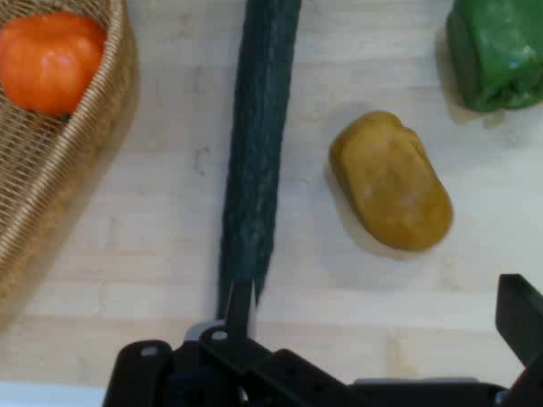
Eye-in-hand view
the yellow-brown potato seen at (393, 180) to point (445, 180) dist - 2.3 inches.
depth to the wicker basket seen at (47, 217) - 14.3 inches.
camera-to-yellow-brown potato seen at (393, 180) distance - 13.0 inches.
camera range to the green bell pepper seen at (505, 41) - 12.8 inches.
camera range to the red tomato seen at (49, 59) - 14.0 inches.
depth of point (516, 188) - 14.2 inches.
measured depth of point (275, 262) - 14.5 inches.
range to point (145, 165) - 15.9 inches.
